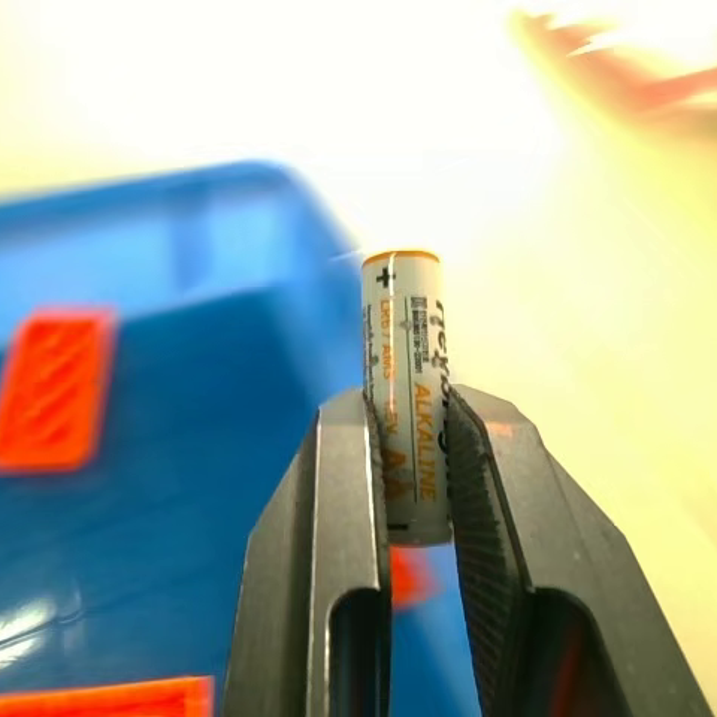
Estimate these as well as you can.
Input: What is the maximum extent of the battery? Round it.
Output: 2 inches
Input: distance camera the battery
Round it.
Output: 4 inches
